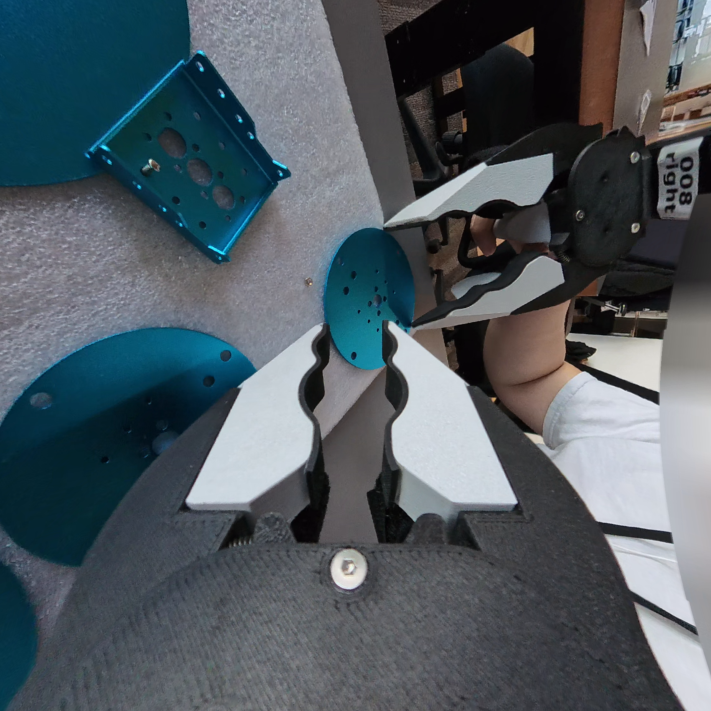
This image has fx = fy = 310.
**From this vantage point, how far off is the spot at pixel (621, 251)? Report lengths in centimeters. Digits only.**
19.7

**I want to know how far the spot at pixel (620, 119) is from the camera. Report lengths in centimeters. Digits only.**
37.6

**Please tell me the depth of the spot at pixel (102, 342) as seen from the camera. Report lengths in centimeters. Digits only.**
9.1

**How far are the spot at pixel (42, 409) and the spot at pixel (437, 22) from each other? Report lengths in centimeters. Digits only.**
62.9

